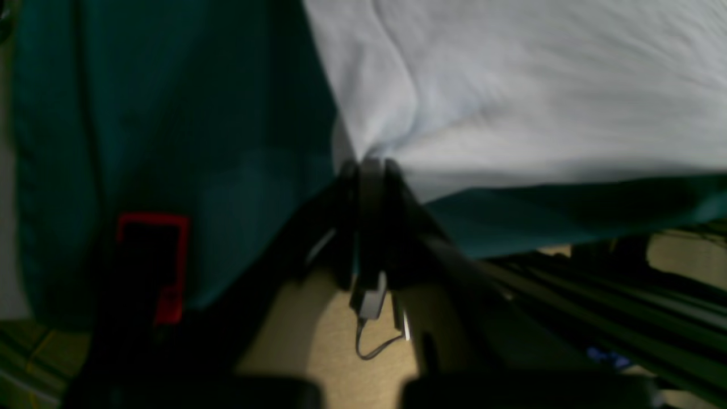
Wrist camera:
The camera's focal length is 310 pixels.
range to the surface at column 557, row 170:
7.8 inches
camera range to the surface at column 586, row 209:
8.5 inches
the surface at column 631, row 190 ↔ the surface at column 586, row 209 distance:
1.6 inches
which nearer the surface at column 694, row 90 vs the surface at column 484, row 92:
The surface at column 484, row 92
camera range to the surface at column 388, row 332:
40.5 inches
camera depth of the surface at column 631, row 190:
8.8 inches
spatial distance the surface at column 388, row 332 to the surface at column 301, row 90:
39.1 inches
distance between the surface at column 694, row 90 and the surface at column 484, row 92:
6.7 inches
